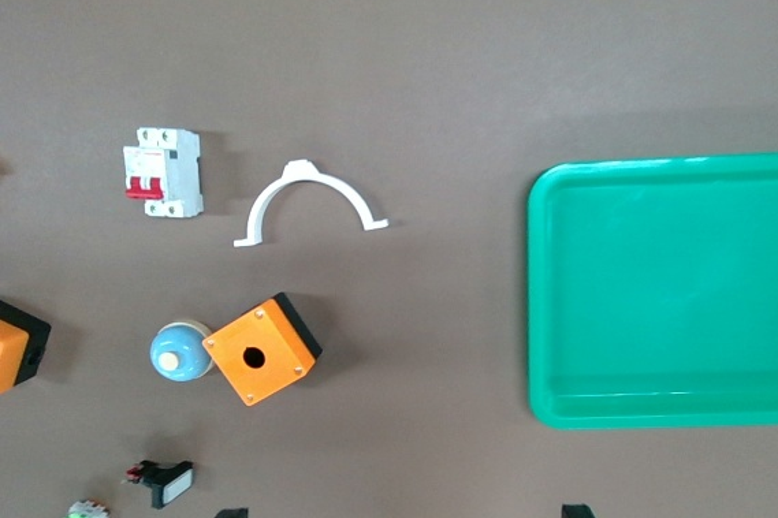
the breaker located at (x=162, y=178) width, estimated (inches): 2.5
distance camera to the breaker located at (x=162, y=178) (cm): 45.7
